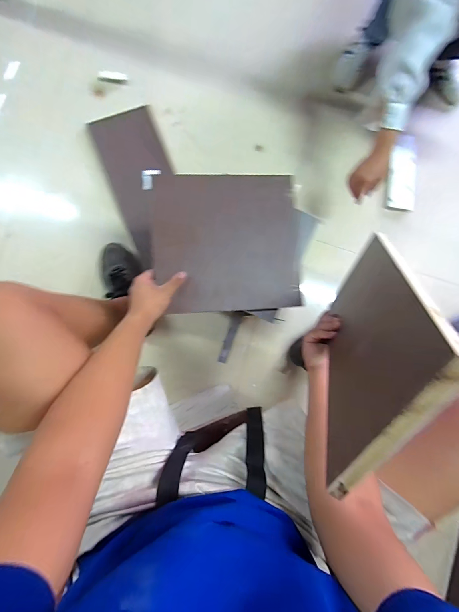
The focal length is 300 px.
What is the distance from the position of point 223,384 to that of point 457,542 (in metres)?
0.91

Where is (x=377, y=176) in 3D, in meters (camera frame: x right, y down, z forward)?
(0.379, -0.331, 0.770)

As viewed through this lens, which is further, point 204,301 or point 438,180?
point 438,180

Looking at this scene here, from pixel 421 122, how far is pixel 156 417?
1.37m

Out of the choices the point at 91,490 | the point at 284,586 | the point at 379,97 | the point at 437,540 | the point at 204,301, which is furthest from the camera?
the point at 437,540

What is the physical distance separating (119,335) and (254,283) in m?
0.29

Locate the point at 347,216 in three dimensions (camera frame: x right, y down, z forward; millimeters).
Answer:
(344, -261, 878)

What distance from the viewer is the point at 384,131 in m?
0.74

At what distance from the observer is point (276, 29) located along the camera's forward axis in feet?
3.76

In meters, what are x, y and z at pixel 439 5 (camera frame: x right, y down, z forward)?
(0.426, -0.608, 0.608)

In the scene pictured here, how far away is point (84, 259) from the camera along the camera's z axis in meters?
0.98

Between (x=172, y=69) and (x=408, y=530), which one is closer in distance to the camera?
(x=408, y=530)

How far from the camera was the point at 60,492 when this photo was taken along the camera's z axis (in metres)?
0.29

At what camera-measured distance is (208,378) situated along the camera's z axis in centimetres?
92.6

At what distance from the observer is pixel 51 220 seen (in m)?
0.97

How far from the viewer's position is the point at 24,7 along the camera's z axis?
97.6 centimetres

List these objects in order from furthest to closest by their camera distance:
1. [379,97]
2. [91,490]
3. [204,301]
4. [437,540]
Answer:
[437,540] → [379,97] → [204,301] → [91,490]

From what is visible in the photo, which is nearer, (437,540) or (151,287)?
(151,287)

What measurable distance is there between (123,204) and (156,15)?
31.21 inches

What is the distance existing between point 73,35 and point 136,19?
234mm

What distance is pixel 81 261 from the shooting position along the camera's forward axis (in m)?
0.98

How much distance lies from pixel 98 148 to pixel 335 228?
2.433ft

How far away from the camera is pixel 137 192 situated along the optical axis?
90.1cm
